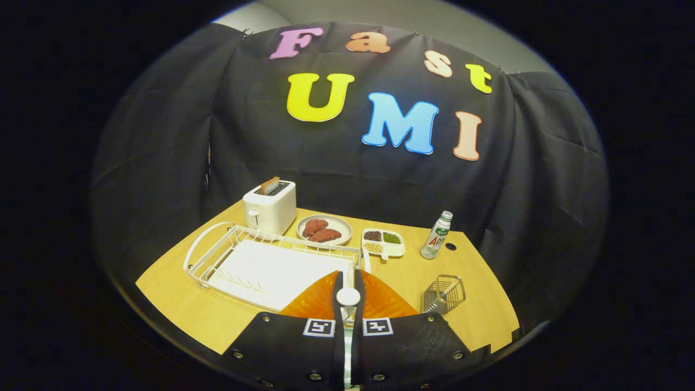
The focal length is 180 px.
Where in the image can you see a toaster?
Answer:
270,209
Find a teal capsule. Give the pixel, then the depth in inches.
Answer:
not found
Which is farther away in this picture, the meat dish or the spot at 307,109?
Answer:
the spot at 307,109
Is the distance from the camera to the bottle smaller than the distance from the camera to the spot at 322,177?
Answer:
yes
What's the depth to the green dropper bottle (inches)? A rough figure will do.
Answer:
not visible
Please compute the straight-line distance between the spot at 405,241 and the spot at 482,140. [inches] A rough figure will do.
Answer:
31 inches
